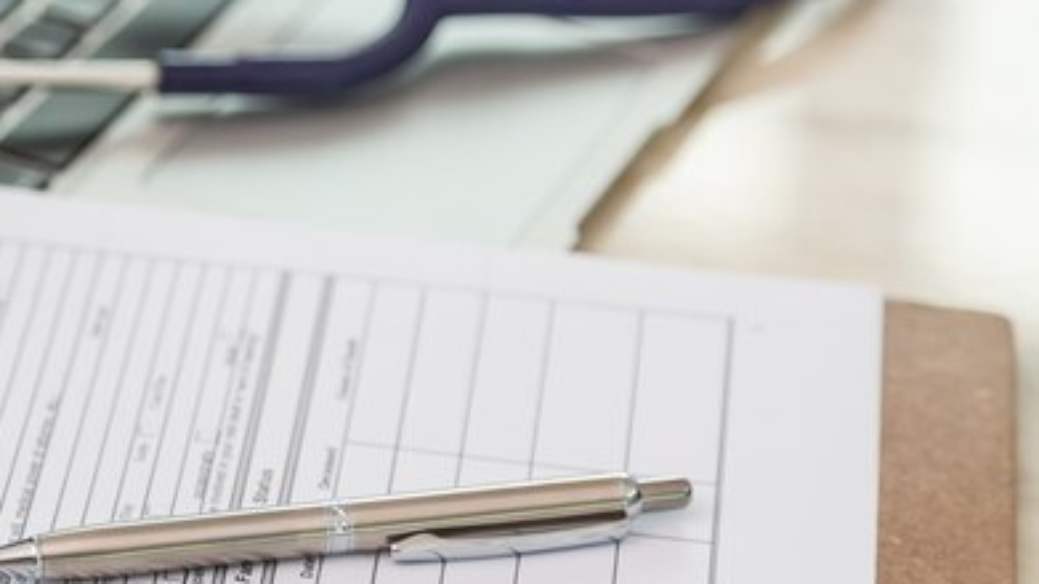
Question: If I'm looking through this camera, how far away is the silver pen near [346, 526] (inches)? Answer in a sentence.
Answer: The camera sees the silver pen near [346, 526] at a depth of 26.9 in.

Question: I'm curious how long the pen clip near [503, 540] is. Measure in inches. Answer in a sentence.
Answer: Measured end to end, the pen clip near [503, 540] is approximately 1.8 in.

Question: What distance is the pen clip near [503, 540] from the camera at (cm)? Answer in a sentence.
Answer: The z-distance from the camera to the pen clip near [503, 540] is 68.6 cm.

